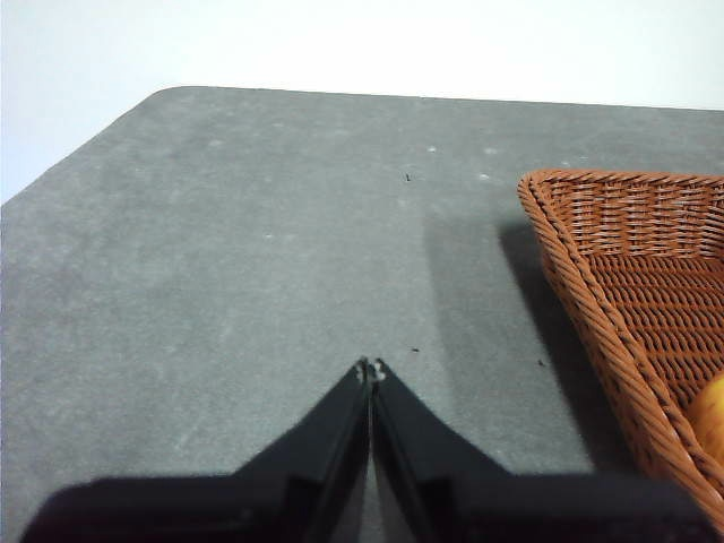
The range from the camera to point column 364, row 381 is 11.5 centimeters.
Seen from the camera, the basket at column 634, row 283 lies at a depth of 35.3 centimeters.
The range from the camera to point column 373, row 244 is 39.9 centimeters.
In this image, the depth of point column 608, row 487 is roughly 5.5 centimeters.
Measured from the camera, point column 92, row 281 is 34.6 centimeters away.
